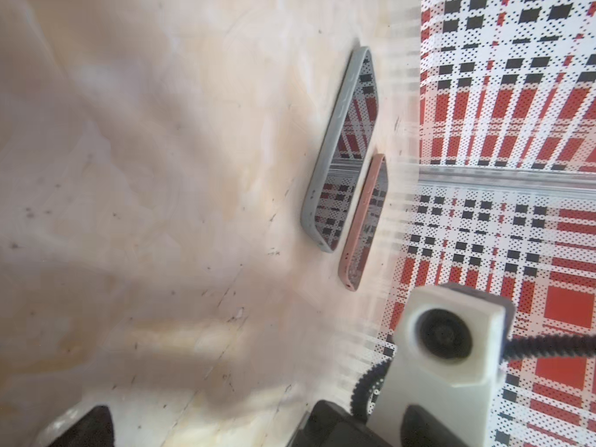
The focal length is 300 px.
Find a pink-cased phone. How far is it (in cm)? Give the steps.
Location: (374, 191)
Endpoints: (345, 286), (384, 157)
Size in the image = √((384 - 345)² + (286 - 157)²) = 135 px
Actual size ≈ 14.9 cm
Distance from the camera = focal length · actual size / size in the image = 300 · 14.9 / 135 = 33.1 cm
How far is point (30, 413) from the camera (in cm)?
8.7
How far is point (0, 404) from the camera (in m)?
0.080
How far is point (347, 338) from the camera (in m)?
0.422
